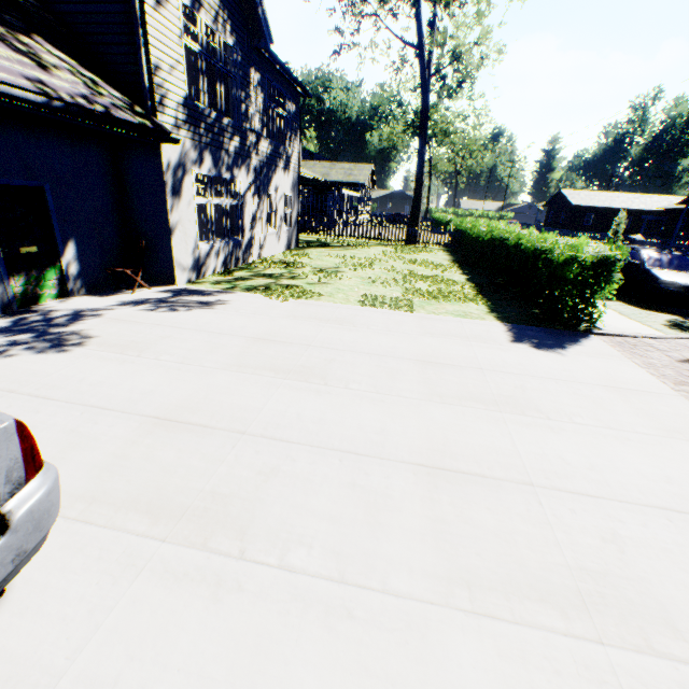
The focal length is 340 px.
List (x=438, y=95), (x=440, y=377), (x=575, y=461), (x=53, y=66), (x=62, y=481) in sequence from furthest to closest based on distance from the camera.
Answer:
(x=438, y=95), (x=53, y=66), (x=440, y=377), (x=575, y=461), (x=62, y=481)

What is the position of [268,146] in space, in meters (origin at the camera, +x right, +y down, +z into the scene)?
(-2.91, -7.58, 13.23)

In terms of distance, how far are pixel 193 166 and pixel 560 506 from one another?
10270 millimetres

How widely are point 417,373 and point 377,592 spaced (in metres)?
3.31

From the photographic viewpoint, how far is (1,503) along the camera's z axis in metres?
1.76

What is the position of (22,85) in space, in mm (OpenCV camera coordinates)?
(-4416, -3546, 4719)

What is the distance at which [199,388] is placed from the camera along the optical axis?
4328mm

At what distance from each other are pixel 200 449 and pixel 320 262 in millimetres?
11785

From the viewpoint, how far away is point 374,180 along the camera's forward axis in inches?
1718

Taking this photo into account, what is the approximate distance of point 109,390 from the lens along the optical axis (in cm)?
414

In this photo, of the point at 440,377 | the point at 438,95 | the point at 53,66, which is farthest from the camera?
the point at 438,95

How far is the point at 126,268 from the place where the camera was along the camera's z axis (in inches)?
316

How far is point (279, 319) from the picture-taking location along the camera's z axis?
704 centimetres

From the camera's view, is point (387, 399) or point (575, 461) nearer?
point (575, 461)

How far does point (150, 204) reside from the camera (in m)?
8.28

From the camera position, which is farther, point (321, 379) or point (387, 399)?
point (321, 379)

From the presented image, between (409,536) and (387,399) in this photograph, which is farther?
(387,399)

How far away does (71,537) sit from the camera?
238 centimetres

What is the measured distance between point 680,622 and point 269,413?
3564 mm

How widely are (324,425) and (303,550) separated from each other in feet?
4.85

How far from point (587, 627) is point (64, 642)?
2.98m

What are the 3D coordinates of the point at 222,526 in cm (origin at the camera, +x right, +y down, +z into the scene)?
(-90, 135, 254)

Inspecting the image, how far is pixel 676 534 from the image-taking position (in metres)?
2.76
